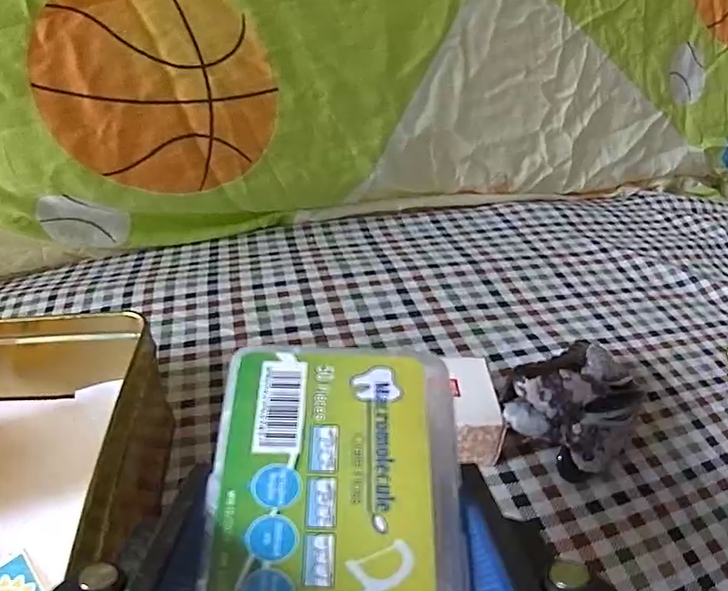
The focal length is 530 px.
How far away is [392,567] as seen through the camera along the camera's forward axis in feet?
0.287

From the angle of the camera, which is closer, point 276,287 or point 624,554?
point 624,554

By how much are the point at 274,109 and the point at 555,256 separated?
21.7 cm

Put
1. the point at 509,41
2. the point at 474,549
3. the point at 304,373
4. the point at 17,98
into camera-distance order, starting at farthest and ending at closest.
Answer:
the point at 509,41 > the point at 17,98 > the point at 304,373 > the point at 474,549

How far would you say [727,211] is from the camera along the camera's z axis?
43.9cm

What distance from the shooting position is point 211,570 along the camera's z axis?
85 millimetres

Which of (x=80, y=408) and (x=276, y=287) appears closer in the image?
(x=80, y=408)

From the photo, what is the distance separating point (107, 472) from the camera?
13.0 centimetres

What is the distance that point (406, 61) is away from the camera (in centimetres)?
33.6

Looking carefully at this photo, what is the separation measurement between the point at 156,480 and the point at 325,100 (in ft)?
0.844

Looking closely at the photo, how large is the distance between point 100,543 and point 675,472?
221 mm

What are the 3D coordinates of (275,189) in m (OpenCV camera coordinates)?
(-0.061, -0.074, 0.354)

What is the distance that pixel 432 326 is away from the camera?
0.283 m

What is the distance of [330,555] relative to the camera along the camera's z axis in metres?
0.088

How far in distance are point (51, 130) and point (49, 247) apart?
3.83 inches

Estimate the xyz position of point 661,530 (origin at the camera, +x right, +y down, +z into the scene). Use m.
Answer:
(0.117, 0.087, 0.163)

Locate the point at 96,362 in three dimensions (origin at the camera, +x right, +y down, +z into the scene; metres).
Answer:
(-0.118, 0.028, 0.208)

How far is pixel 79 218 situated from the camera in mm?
320

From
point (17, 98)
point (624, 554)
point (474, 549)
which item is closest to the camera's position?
point (474, 549)

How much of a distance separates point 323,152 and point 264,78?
0.067 meters

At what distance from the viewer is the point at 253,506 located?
0.308ft

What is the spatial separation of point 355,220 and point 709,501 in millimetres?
310

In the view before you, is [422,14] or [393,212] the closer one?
[422,14]
